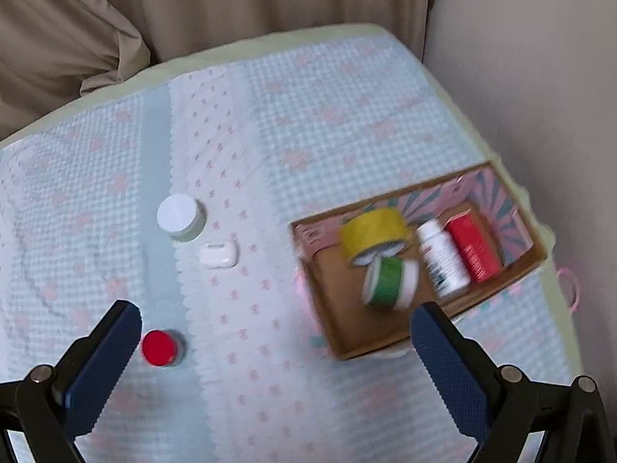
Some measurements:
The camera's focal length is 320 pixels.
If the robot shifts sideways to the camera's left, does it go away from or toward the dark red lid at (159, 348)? toward
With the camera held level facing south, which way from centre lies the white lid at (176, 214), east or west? east
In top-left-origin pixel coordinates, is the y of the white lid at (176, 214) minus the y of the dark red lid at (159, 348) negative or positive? negative
